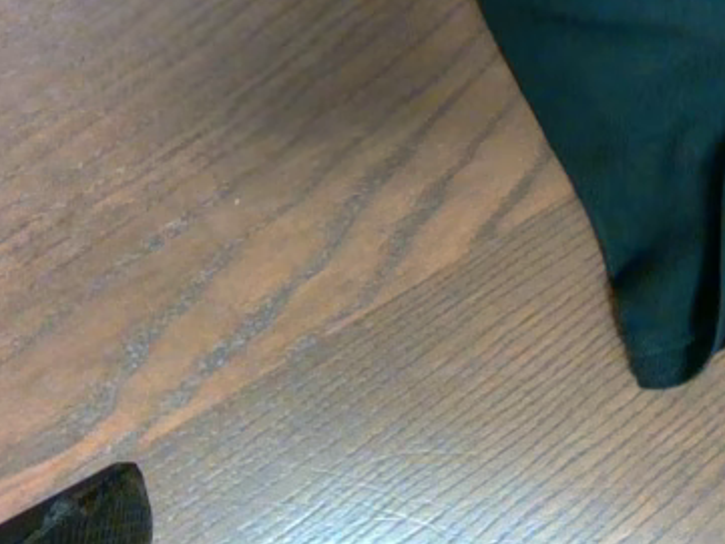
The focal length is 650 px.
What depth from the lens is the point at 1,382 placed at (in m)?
0.251

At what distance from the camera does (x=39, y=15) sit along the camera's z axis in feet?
0.859

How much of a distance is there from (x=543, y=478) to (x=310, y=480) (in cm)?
8.6

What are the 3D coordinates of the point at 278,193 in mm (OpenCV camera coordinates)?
(-30, -29, 251)

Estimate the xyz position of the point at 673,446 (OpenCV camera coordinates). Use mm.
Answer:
(119, 67, 233)

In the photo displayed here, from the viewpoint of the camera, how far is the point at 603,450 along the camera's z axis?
23.5 centimetres

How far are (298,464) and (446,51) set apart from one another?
0.166 m

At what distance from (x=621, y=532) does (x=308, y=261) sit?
6.11 inches

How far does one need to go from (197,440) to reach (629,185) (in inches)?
7.29

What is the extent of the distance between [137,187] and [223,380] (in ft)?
0.255

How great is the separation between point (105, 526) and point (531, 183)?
19.5cm

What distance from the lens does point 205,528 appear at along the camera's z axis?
24.2 cm

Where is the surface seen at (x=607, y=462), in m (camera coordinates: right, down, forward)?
(0.092, 0.072, 0.234)

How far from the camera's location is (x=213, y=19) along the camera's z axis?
0.847 ft

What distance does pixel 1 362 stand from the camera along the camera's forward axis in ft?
0.825

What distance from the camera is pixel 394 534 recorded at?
0.778 ft

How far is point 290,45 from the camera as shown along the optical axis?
256mm

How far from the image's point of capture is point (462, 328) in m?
0.242
